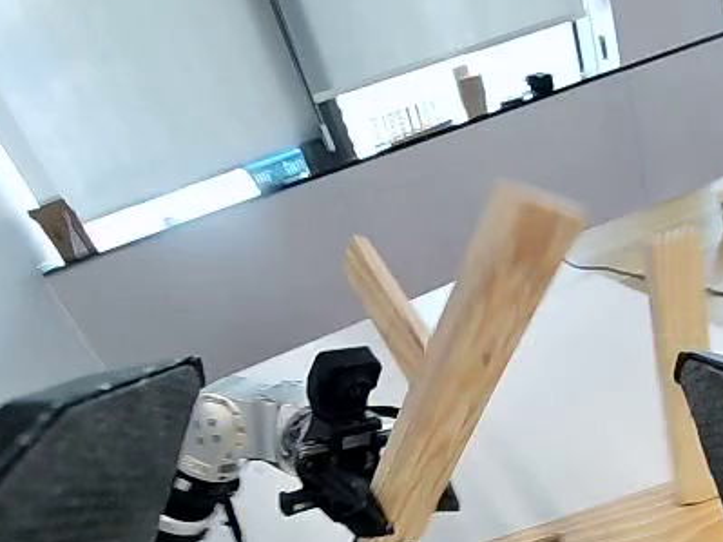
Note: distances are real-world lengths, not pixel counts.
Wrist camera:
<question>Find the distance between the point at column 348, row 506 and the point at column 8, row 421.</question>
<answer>29.3 cm</answer>
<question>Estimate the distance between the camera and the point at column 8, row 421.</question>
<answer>6.6 cm</answer>
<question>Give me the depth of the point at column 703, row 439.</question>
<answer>8.3 cm</answer>
